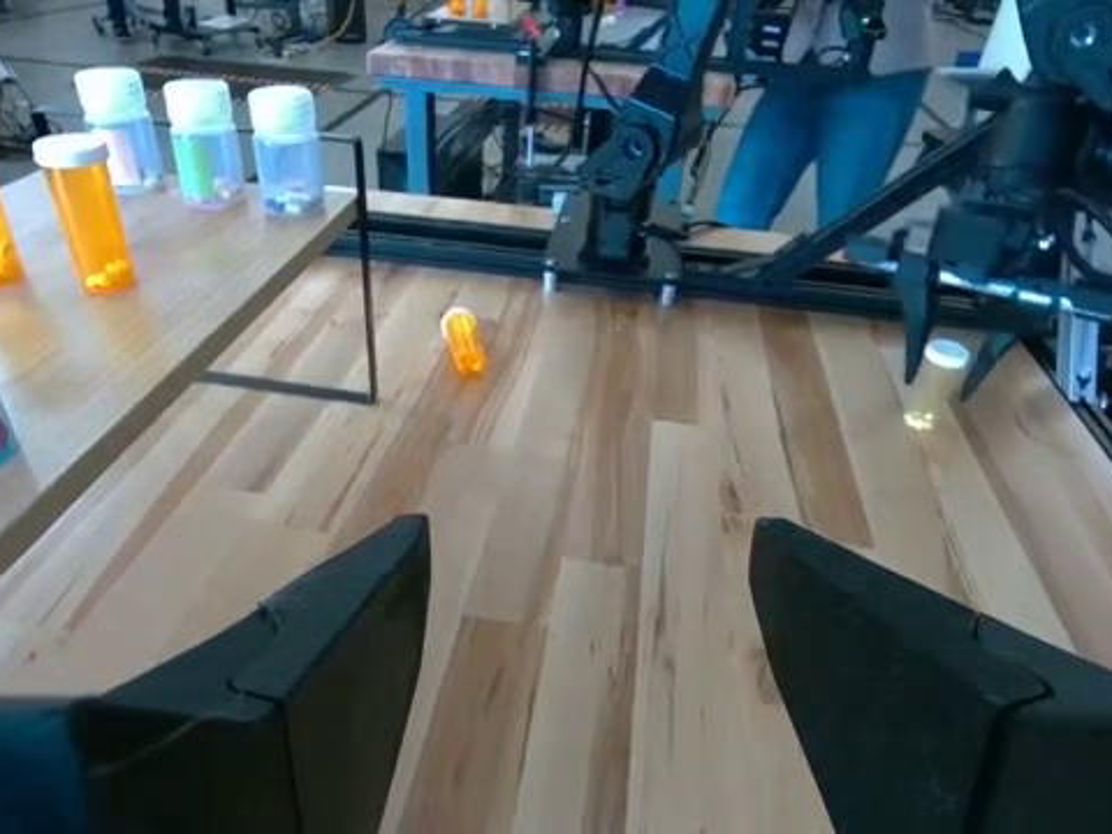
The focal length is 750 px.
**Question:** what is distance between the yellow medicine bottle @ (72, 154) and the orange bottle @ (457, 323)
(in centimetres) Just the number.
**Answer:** 31.2

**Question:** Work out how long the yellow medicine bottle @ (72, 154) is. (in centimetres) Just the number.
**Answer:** 6.6

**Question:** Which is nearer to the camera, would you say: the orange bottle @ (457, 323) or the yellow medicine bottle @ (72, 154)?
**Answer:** yellow medicine bottle

